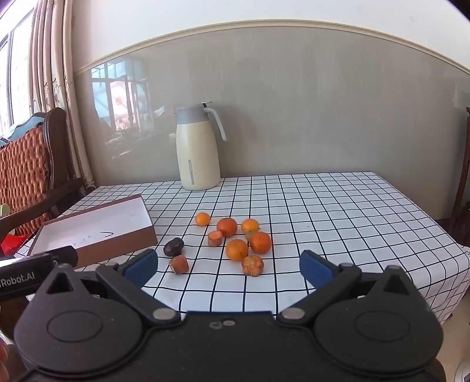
Input: Suppose the gripper picks items starting from the bottom of the frame and working up. Which of the dark round fruit near column 173, row 248 or the cream thermos jug does it pick first?
Output: the dark round fruit
Input: If the image were displayed upside down on a monitor, which of the cream thermos jug or the dark round fruit near column 173, row 248 would a viewer see further down the screen?
Output: the cream thermos jug
